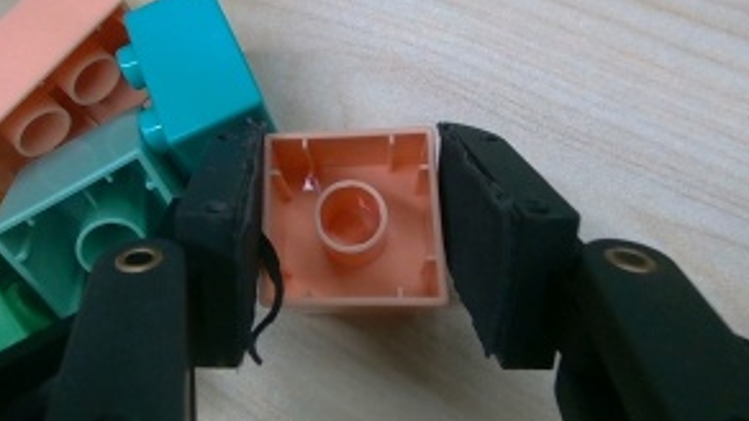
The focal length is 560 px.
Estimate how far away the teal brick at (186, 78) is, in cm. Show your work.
True size ≈ 1.9 cm
Edge pixels: (150, 95), (243, 52)
Size in pixels = √((243 − 150)² + (95 − 52)²) = 102 px
Distance from the camera = focal length × true size / size in pixels = 560 × 1.9 / 102 = 10.4 cm
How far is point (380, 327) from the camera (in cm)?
11.4
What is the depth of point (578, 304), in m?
0.066
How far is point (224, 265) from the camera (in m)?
0.070
